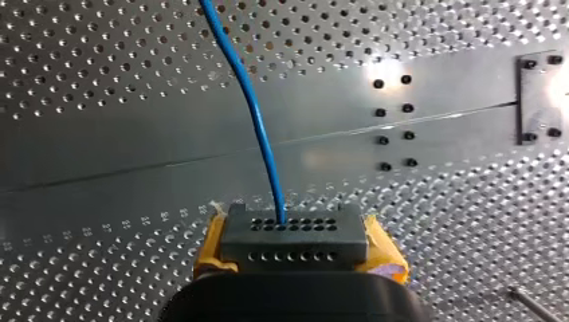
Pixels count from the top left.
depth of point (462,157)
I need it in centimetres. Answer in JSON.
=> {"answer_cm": 46.0}
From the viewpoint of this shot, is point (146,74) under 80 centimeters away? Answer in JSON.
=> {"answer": true}
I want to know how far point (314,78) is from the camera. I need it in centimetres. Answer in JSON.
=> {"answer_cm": 41.7}
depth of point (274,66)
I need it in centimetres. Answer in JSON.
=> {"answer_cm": 41.2}
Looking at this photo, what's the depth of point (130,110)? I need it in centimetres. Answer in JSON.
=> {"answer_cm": 40.1}
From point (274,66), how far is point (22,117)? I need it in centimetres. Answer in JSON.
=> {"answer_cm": 24.9}
